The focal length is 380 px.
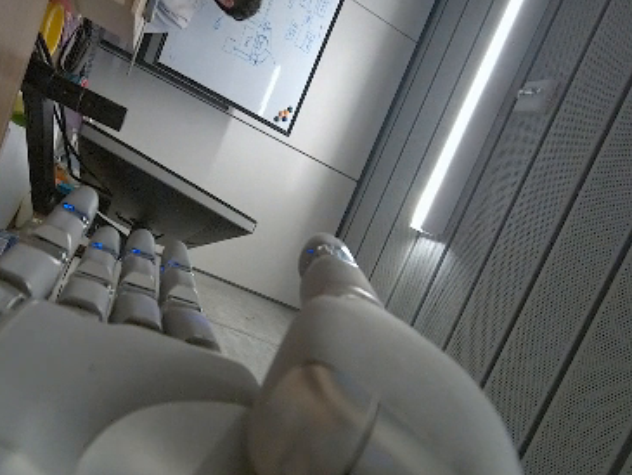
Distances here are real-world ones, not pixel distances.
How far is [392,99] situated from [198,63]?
50.47 inches

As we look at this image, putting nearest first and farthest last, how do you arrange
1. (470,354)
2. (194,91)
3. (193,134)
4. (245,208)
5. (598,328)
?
(598,328)
(470,354)
(194,91)
(193,134)
(245,208)

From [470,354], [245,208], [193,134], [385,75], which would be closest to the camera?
[470,354]

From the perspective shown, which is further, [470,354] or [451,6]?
[451,6]

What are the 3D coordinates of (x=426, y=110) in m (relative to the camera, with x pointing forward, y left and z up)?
(2.320, -0.563, 0.646)

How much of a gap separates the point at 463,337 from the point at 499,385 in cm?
20.8

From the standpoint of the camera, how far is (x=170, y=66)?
1739 millimetres

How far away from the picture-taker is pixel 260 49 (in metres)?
1.922

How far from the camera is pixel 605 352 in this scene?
4.408 ft

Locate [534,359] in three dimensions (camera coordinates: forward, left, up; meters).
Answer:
(1.478, -0.674, -0.368)

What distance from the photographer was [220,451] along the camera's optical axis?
0.193 feet

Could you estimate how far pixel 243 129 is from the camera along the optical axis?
2.177 meters

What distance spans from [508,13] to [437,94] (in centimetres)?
47.3

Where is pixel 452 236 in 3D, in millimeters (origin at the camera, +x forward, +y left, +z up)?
(1892, -561, 4)

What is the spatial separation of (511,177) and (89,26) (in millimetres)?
1617

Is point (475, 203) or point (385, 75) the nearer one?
point (475, 203)

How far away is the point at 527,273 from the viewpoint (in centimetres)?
159.7

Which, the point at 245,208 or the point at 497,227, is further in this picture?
the point at 245,208

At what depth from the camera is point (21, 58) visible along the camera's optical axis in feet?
1.227

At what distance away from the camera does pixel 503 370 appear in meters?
1.539

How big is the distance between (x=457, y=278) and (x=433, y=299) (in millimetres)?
132

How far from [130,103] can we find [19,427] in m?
2.184

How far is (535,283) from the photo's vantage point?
1.562 metres
